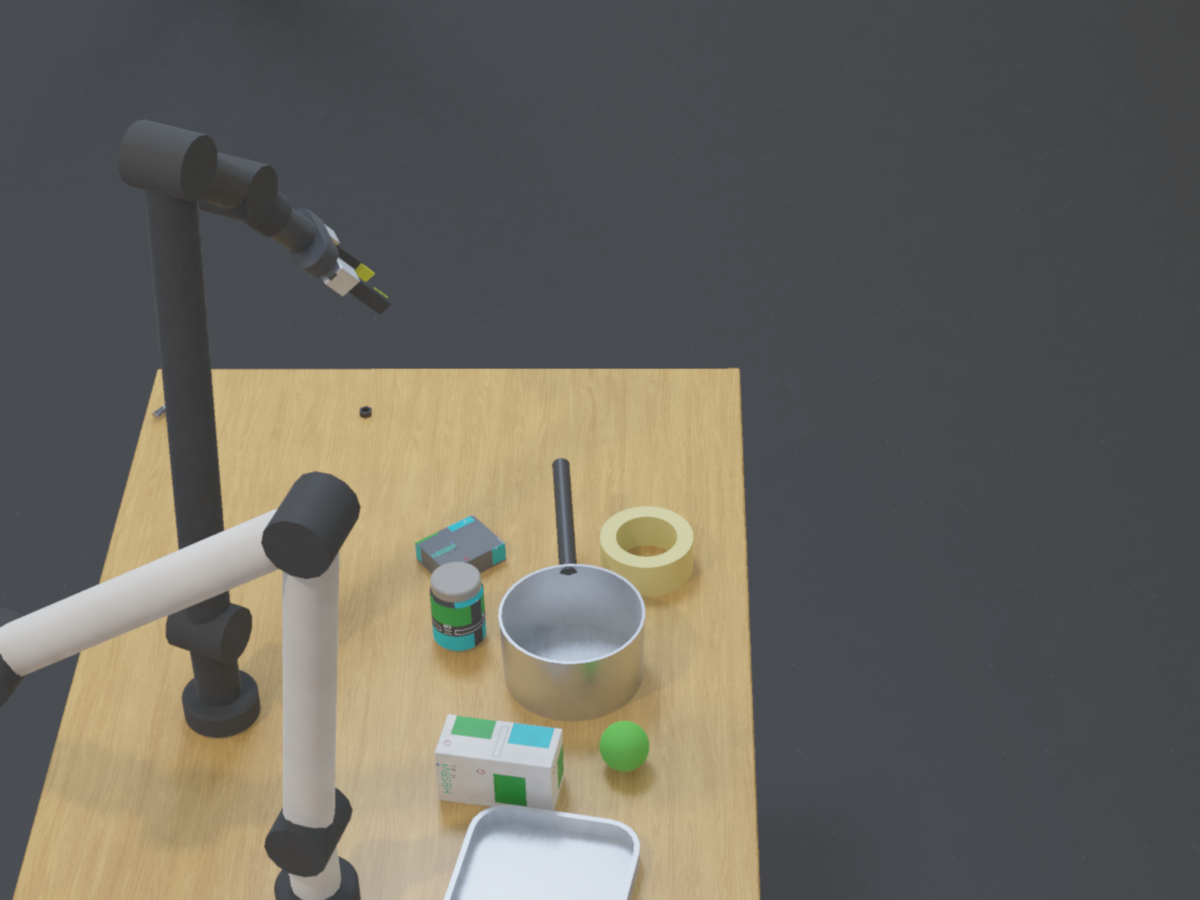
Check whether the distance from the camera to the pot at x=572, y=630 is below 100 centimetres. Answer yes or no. no
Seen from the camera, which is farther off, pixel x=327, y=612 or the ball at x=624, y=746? ball at x=624, y=746
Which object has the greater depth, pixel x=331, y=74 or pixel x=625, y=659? pixel x=331, y=74
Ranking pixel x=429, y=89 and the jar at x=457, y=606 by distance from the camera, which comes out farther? pixel x=429, y=89
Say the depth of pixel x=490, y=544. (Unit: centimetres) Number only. 300
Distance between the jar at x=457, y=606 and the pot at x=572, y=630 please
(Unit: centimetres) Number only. 15
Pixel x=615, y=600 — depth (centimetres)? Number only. 288
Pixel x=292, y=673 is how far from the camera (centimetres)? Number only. 234
